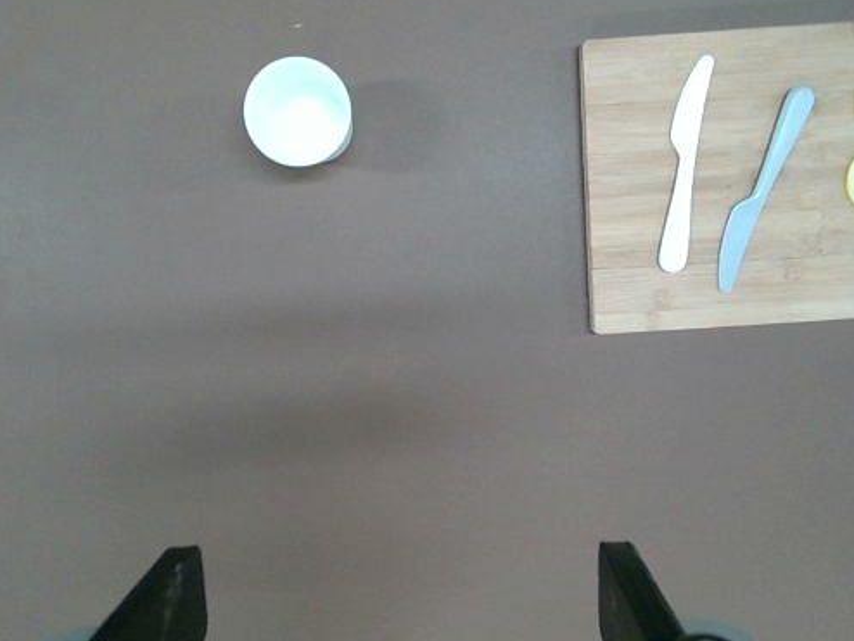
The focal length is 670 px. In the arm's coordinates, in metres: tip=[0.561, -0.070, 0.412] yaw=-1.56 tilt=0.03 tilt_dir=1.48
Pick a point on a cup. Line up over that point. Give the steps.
Cup: pixel (296, 101)
Spot straight below the gripper: (442, 326)
Error right in the image: about -0.109 m
Error up in the image: about 0.184 m
Image right, in the arm's axes = (cos(yaw), sin(yaw)) = (cos(-1.56), sin(-1.56)) = (0.011, -1.000)
Image up, in the arm's axes = (-sin(yaw), cos(yaw)) = (1.000, 0.011)
Move = error right * image right + error up * image up = -0.109 * (0.011, -1.000) + 0.184 * (1.000, 0.011) = (0.183, 0.111) m
New position = tip + move = (0.561, -0.070) + (0.183, 0.111) = (0.744, 0.041) m
Length of the move = sqrt(0.183^2 + 0.111^2) = 0.214 m
Lined up to begin with (within 0.02 m)? 0.214 >= 0.02, so no
